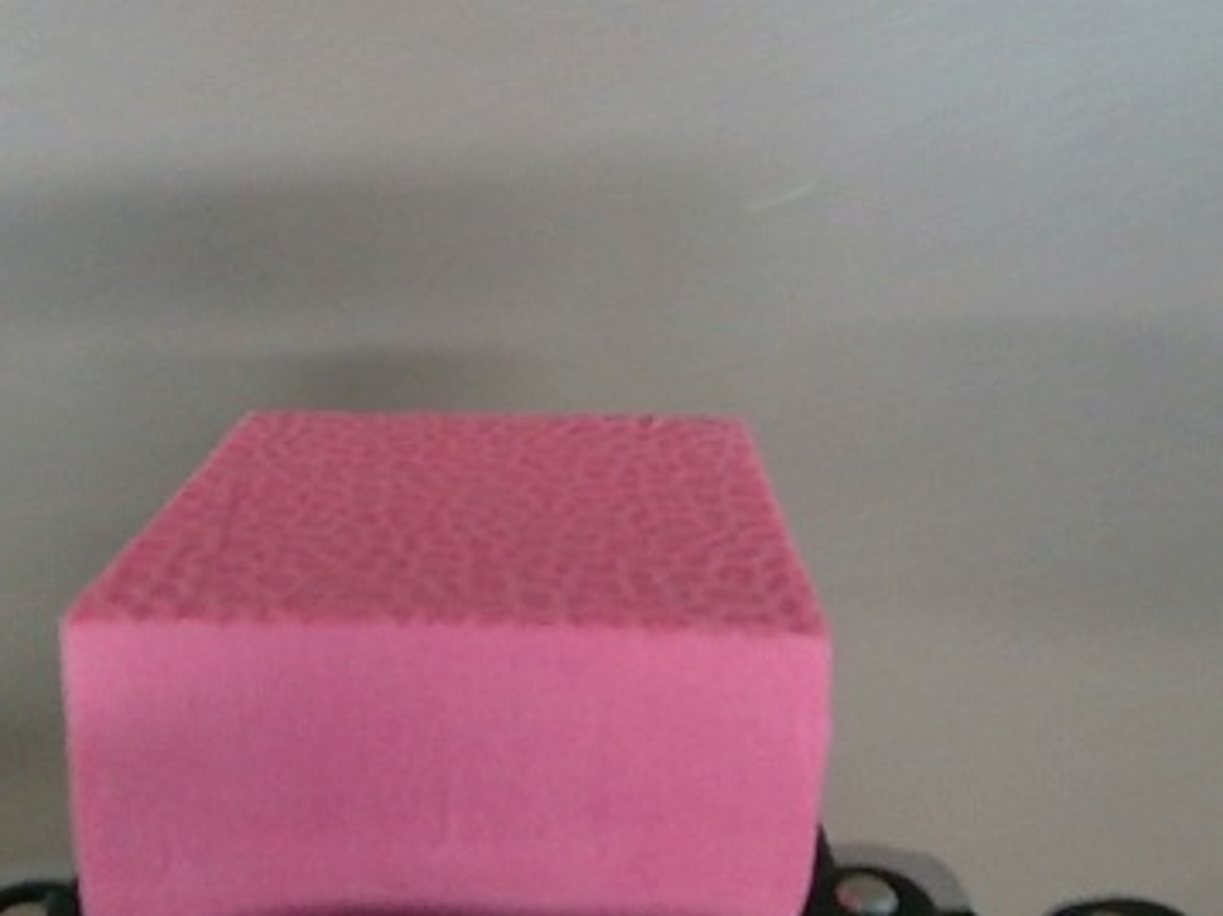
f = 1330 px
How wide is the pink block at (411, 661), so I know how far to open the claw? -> Maybe 59 mm.
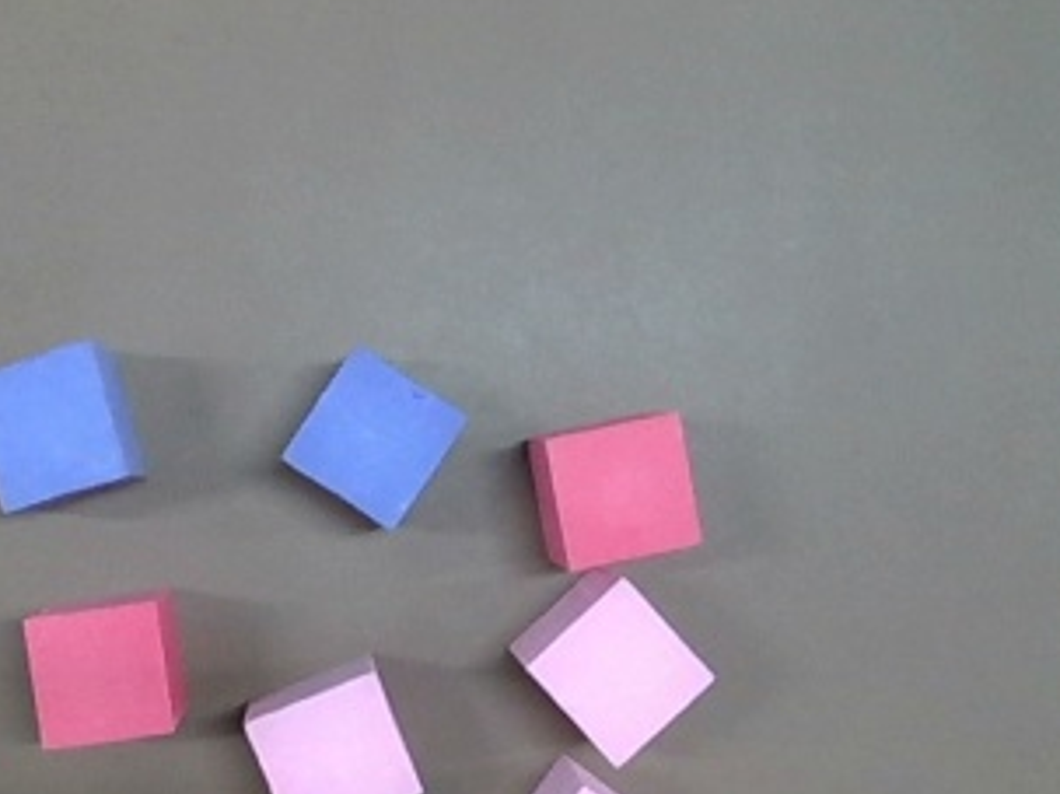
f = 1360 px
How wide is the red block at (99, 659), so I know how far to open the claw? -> Maybe 65 mm.
